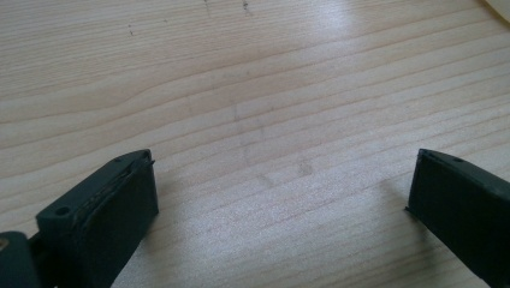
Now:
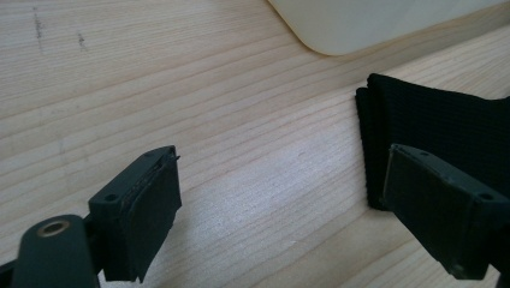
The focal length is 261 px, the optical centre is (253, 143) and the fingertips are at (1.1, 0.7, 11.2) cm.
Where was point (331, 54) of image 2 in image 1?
out of view
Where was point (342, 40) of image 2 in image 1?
out of view
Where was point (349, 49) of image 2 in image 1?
out of view
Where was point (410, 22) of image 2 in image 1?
out of view
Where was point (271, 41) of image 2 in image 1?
[458, 16]
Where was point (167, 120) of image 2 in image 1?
[345, 98]
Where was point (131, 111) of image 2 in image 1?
[304, 83]
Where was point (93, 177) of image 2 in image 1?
[270, 150]
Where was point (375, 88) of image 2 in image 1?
out of view
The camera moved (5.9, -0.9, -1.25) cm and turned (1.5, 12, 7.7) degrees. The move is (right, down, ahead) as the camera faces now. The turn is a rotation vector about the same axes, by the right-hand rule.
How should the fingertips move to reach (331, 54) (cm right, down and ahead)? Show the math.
Same point in image 1: out of view, so can't triangulate
Estimated depth ~ 17.0 cm
Right of the camera = (x - centre x) * depth / focal length = (331 - 253) * 17.0 / 261 = 5.1 cm
Down from the camera = (y - centre y) * depth / focal length = (54 - 143) * 17.0 / 261 = -5.8 cm
Offset = (right, down, depth) - fingertips = (5.1, -5.8, 17.0) - (1.1, 0.7, 11.2) = (4.0, -6.5, 5.8) cm
Between the fingers? no
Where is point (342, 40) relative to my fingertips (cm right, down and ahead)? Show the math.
Same point in image 1: out of view, so can't triangulate
Estimated depth ~ 15.7 cm
Right of the camera = (x - centre x) * depth / focal length = (342 - 253) * 15.7 / 261 = 5.4 cm
Down from the camera = (y - centre y) * depth / focal length = (40 - 143) * 15.7 / 261 = -6.2 cm
Offset = (right, down, depth) - fingertips = (5.4, -6.2, 15.7) - (1.1, 0.7, 11.2) = (4.3, -6.9, 4.5) cm
Between the fingers? no
